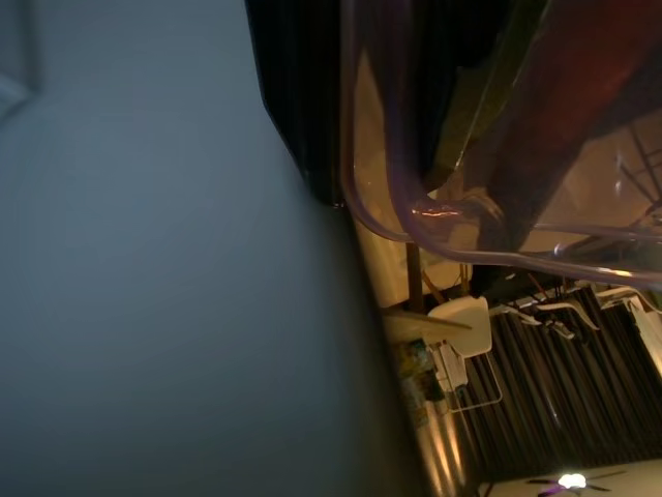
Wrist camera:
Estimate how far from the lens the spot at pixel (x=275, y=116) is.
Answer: Around 76 mm.
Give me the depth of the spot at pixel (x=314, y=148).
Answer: Around 78 mm.
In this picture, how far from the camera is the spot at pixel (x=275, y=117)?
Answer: Around 76 mm.
